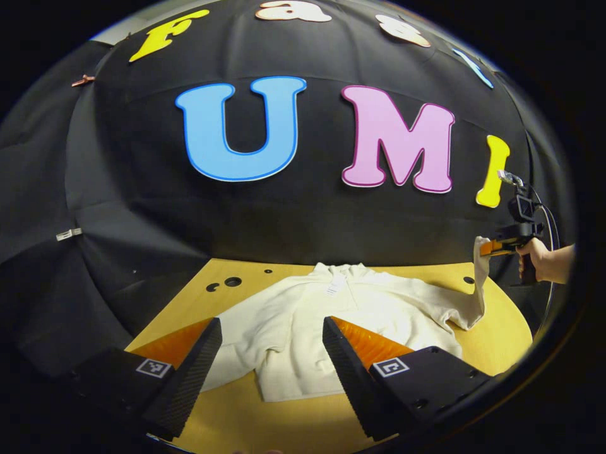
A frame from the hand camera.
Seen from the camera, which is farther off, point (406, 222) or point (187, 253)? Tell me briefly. Point (187, 253) is the farther one.
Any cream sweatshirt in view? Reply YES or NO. YES
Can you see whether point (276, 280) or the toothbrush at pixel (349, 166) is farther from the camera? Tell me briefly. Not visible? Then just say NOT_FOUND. NOT_FOUND
